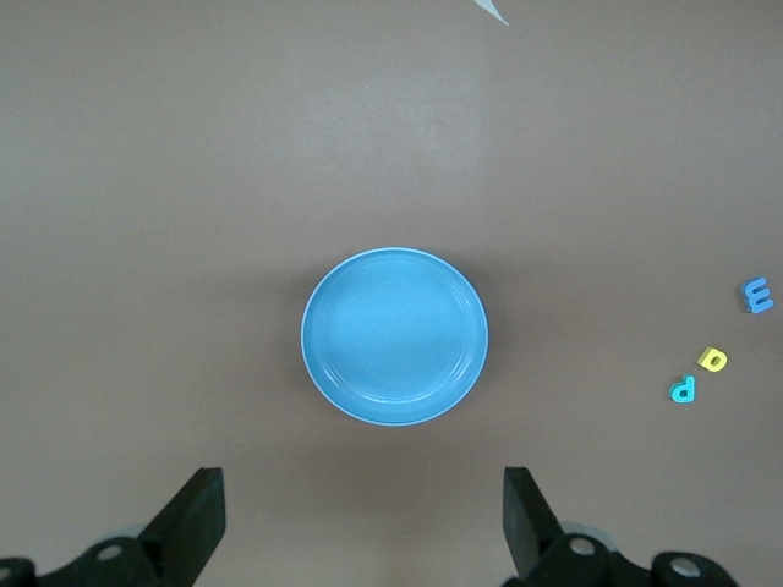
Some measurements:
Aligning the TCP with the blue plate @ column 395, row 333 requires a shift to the right.
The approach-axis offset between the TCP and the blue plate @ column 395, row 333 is 13.9 inches.
